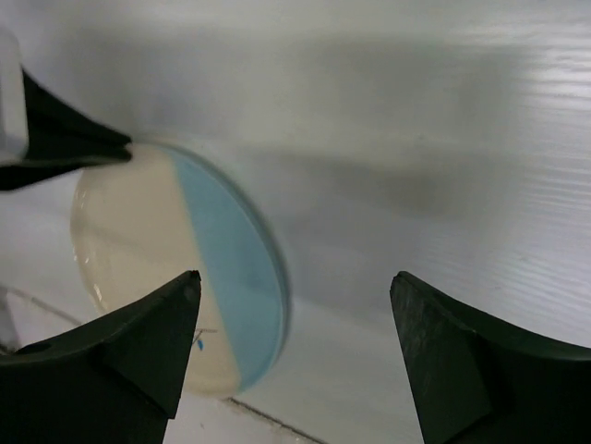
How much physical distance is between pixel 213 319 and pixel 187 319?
15.6 centimetres

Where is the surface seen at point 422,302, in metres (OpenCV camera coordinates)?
(0.037, 0.023, 0.112)

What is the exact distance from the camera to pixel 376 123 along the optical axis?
17.9cm

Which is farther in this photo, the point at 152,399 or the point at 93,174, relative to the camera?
the point at 93,174

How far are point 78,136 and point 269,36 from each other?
0.405 feet

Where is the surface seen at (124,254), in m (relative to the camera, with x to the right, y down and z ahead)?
(-0.149, 0.024, 0.302)

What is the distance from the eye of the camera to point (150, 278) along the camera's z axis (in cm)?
29.7

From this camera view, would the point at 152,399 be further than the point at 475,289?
No

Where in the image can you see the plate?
(176, 268)

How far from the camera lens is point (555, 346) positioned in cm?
7.2

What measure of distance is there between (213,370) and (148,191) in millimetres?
155

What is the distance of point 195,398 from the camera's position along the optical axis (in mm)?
315

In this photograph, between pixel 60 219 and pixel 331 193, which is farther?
pixel 60 219

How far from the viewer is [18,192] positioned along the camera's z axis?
343 millimetres

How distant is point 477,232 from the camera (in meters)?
0.17

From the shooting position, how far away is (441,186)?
173mm

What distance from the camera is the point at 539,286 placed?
169 mm

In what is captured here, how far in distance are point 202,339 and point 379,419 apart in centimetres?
14.7
